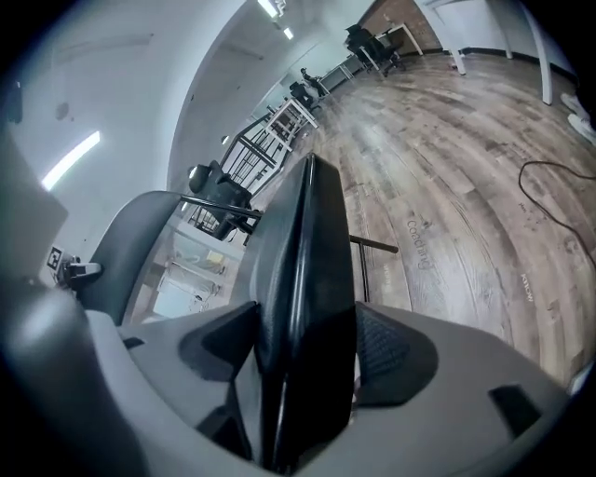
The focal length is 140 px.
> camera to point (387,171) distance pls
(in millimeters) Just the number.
695
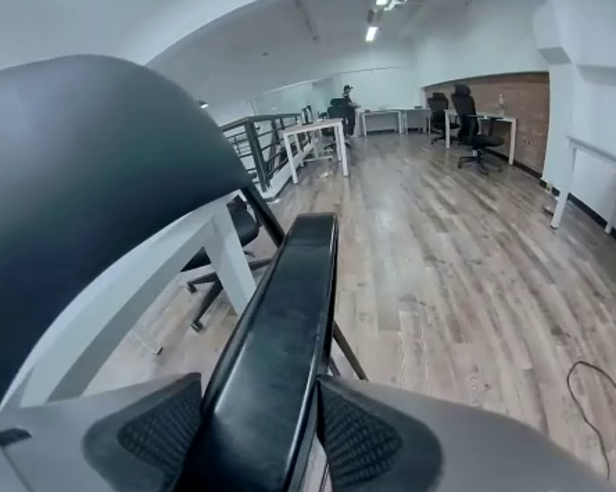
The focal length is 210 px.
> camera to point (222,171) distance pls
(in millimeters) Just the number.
265
